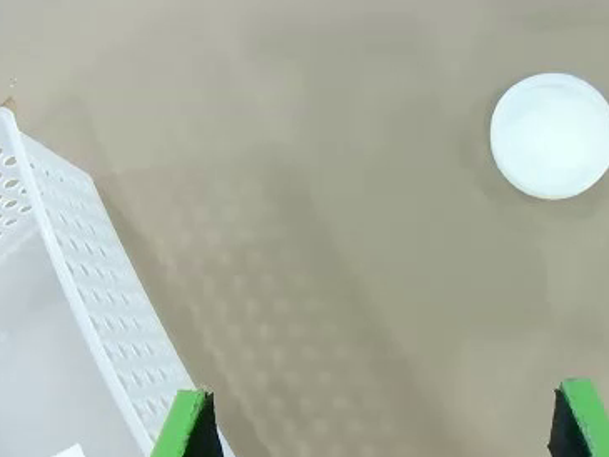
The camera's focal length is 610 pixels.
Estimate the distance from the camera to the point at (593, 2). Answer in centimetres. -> approx. 24.4cm
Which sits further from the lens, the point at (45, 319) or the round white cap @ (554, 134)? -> the point at (45, 319)
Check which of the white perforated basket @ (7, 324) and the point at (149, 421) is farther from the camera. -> the white perforated basket @ (7, 324)
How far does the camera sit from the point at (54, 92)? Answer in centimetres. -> approx. 30.5cm
